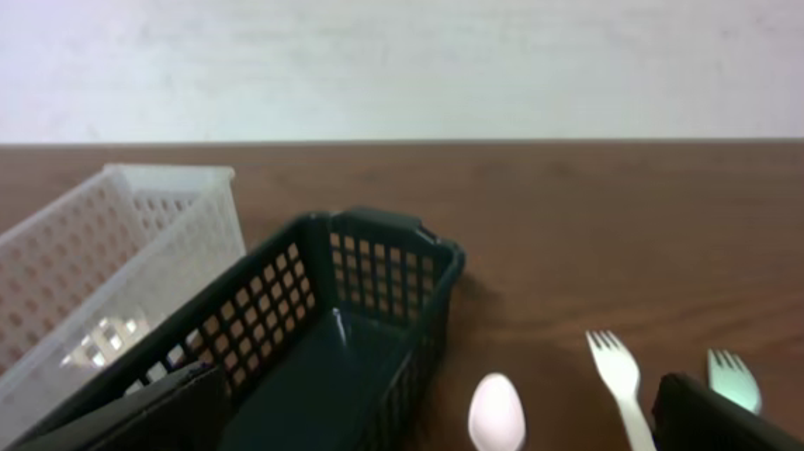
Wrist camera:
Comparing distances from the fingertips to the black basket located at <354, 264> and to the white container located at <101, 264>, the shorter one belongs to the black basket.
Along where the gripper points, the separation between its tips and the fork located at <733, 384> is 14 centimeters.
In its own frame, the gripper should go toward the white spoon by 3 centimeters right and 14 centimeters down.
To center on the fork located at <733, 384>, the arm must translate right.
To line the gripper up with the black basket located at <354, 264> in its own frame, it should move 6 centimeters left and 9 centimeters down.
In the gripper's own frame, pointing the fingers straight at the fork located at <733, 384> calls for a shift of 18 centimeters right and 12 centimeters down.
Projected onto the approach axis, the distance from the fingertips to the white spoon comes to 14 centimeters.
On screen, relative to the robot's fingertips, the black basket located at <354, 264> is higher.
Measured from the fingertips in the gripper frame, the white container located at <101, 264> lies 28 centimeters left, 11 centimeters down and 26 centimeters forward.
